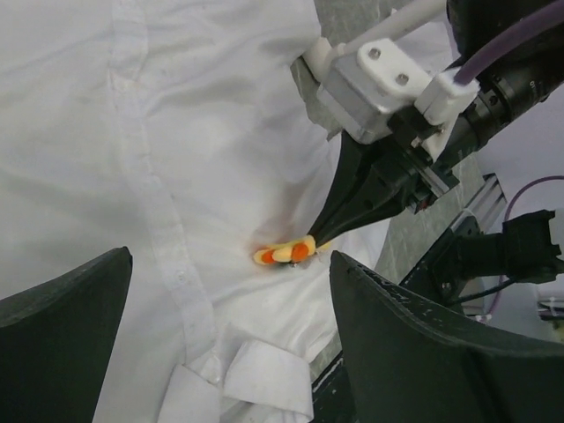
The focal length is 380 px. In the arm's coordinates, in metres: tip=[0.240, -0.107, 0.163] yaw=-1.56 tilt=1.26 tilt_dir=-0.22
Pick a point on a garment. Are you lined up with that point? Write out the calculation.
Garment: at (92, 127)
Spot straight below the gripper: (111, 288)
Offset right in the image ≈ -0.028 m
Offset up in the image ≈ 0.114 m
Image right, in the arm's axes = (cos(yaw), sin(yaw)) = (cos(-1.56), sin(-1.56)) = (0.011, -1.000)
Image up, in the arm's axes = (-sin(yaw), cos(yaw)) = (1.000, 0.011)
Move = offset right × image right + offset up × image up = -0.028 × (0.011, -1.000) + 0.114 × (1.000, 0.011) = (0.114, 0.029) m
New position = tip + move = (0.240, -0.107) + (0.114, 0.029) = (0.354, -0.078) m
Distance to move = √(0.114² + 0.029²) = 0.118 m
Lined up (within 0.02 m)? 0.118 ≥ 0.02, so no
